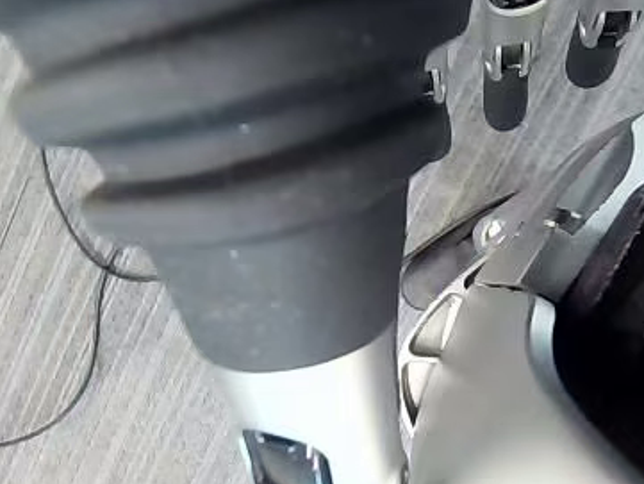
Operator: How far is the point at (50, 268) from me, looking through this camera?
Robot: 72.6 cm
Operator: At what distance from the camera does the point at (313, 299) appear?
Robot: 6.4 cm
Operator: How far would I have to move to get from the point at (229, 356) to the point at (364, 252) in a straight line?
Robot: 2.3 cm
Operator: Give the depth of the point at (635, 174) relative to the camera.
Robot: 18.1 cm
Operator: Is the point at (525, 477) less than 20 cm out from the lens?
Robot: yes
Operator: what is distance of the point at (364, 252) to the camera
Robot: 6.3 cm
